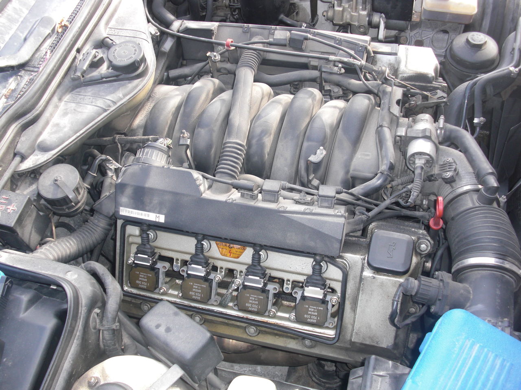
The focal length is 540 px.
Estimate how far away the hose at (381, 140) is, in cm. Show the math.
Opposite edges: (392, 88), (362, 196)
True span ≈ 19.5 cm
Span in pixels = √((392 − 362)² + (196 − 88)²) = 112 px
Depth = focal length × true span ÷ span in pixels = 540 × 19.5 ÷ 112 = 94.0 cm
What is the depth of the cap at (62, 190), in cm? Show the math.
Opposite edges: (62, 163), (62, 216)
True span ≈ 9.0 cm
Span in pixels = 216 − 163 = 53 px
Depth = focal length × true span ÷ span in pixels = 540 × 9.0 ÷ 53 = 91.7 cm
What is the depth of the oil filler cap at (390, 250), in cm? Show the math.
Opposite edges: (368, 249), (412, 256)
True span ≈ 6.6 cm
Span in pixels = √((412 − 368)² + (256 − 249)²) = 45 px
Depth = focal length × true span ÷ span in pixels = 540 × 6.6 ÷ 45 = 79.2 cm
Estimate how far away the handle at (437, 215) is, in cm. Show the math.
Opposite edges: (442, 197), (432, 229)
True span ≈ 5.2 cm
Span in pixels = √((442 − 432)² + (229 − 197)²) = 34 px
Depth = focal length × true span ÷ span in pixels = 540 × 5.2 ÷ 34 = 82.6 cm
